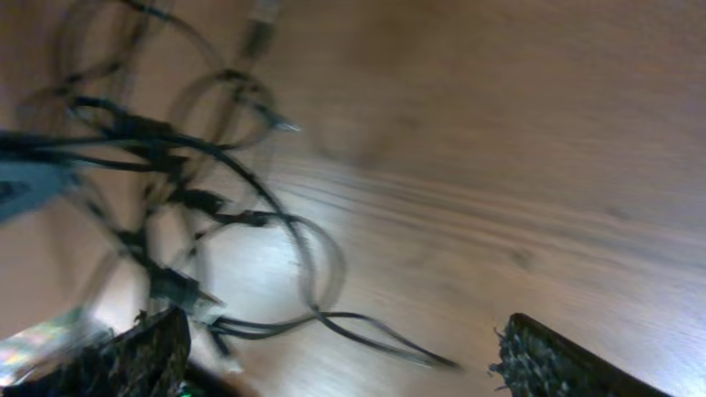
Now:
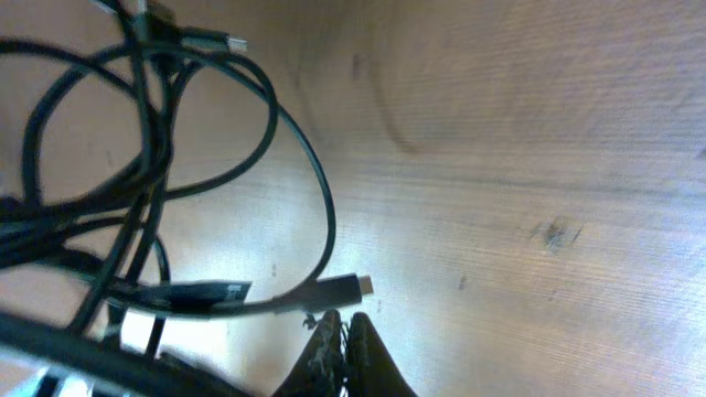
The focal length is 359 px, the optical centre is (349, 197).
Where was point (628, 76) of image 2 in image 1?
[583, 163]
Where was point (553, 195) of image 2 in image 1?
[529, 230]
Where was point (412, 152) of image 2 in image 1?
[438, 184]
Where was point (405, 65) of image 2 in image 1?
[448, 126]
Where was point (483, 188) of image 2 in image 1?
[484, 217]
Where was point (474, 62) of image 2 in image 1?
[494, 134]
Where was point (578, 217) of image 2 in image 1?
[543, 247]
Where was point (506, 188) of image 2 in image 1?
[499, 220]
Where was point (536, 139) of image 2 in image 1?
[524, 190]
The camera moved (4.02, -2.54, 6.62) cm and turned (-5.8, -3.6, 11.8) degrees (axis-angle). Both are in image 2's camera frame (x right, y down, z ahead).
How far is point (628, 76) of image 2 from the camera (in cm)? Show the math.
Same point in image 1: (583, 163)
Lens distortion: small
With the camera's turn undone = (583, 163) rotated by (5.8, 3.6, -11.8) degrees = (605, 71)
Parallax in x = 605 − 628 = -23 px
Pixels from centre = 605 − 349 = 256 px
Depth = (focal length × move right − pixels from centre × move ahead) ÷ parallax = (359 × 4.02 − 256 × 6.62) ÷ (-23) = (1443.18 − 1694.72) ÷ (-23) = -251.54 ÷ (-23) = 10.9 cm
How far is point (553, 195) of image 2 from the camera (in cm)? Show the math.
Same point in image 1: (529, 230)
Lens distortion: small
With the camera's turn undone = (529, 230) rotated by (5.8, 3.6, -11.8) degrees = (558, 153)
Parallax in y = 153 − 195 = -42 px
Pixels from centre = 153 − 197 = -44 px
Depth = (focal length × move down − pixels from centre × move ahead) ÷ parallax = (359 × (-2.54) − (-44) × 6.62) ÷ (-42) = (-911.86 − (-291.28)) ÷ (-42) = -620.58 ÷ (-42) = 14.8 cm
